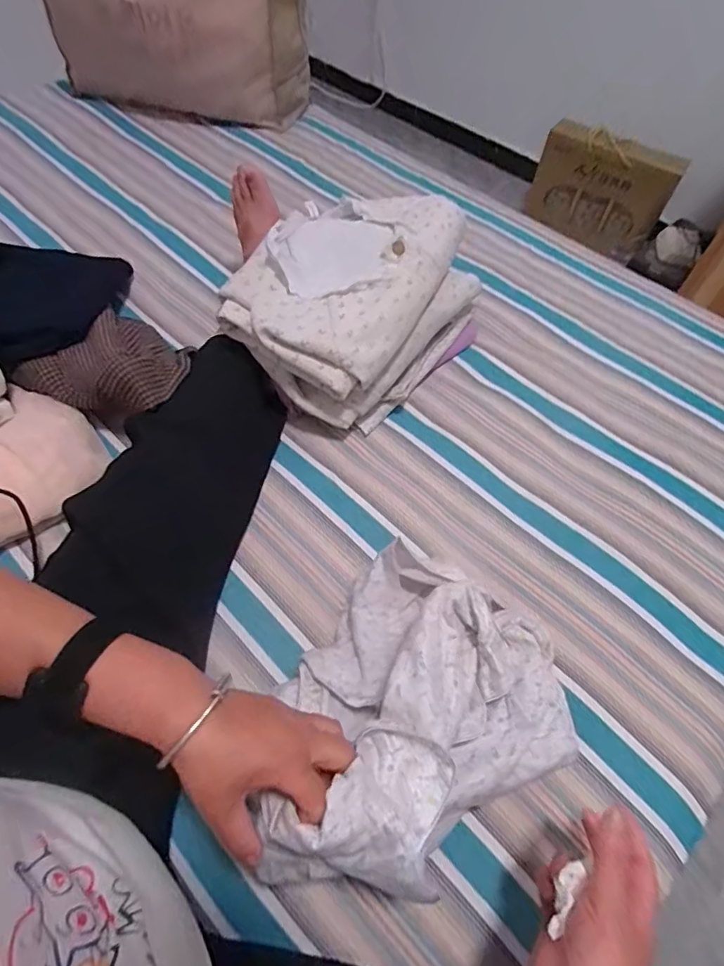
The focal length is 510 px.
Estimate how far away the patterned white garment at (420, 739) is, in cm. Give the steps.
Endpoints: (485, 590), (269, 885)
Physical size ≈ 30.3 cm
Size in the image = √((485 - 269)² + (885 - 590)²) = 366 px
Distance from the camera = focal length × physical size / size in the image = 510 × 30.3 / 366 = 42.2 cm
